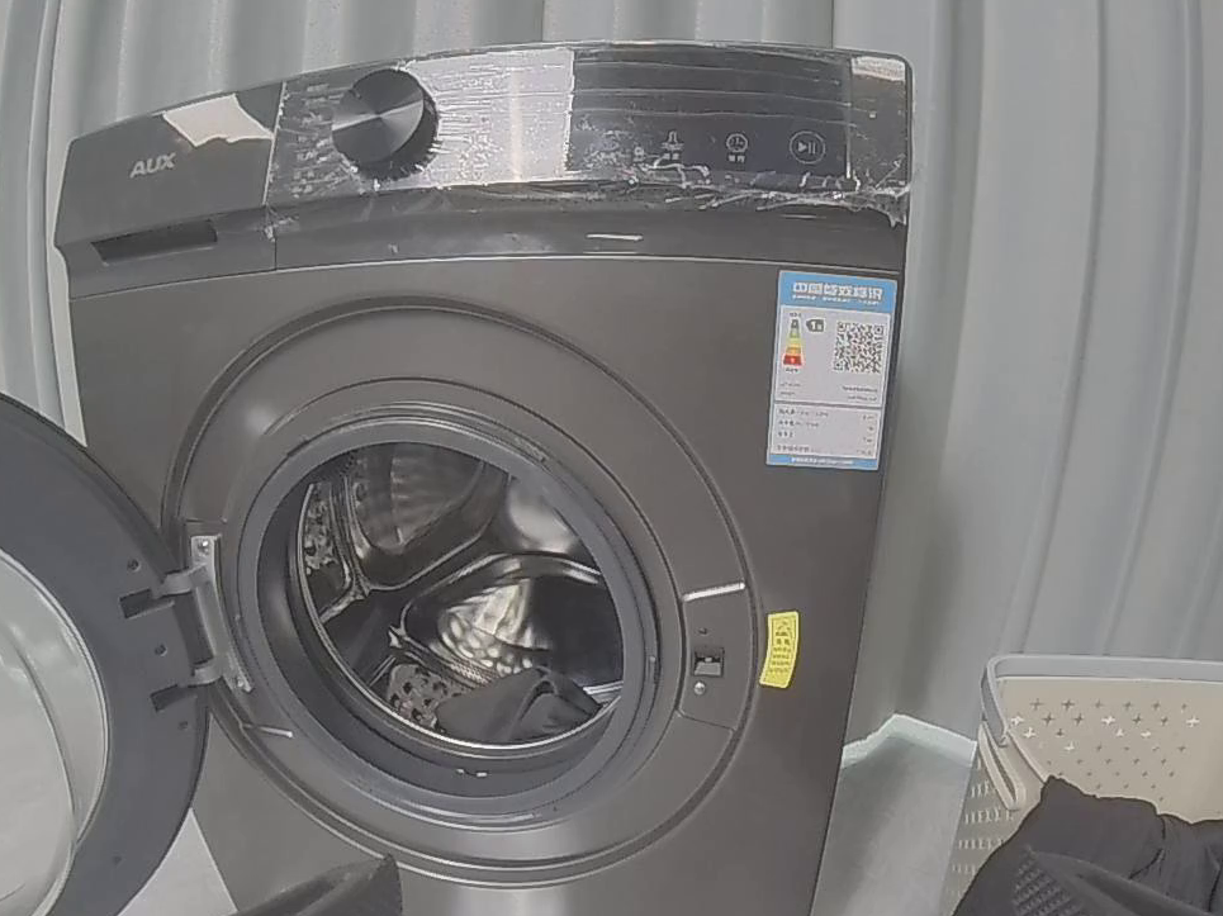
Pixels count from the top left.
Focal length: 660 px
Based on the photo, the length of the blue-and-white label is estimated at 11.0 centimetres.
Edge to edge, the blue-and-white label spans 6.6 centimetres.
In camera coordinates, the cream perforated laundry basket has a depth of 66.5 centimetres.
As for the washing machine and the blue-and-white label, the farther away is the washing machine.
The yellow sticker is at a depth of 41.1 centimetres.
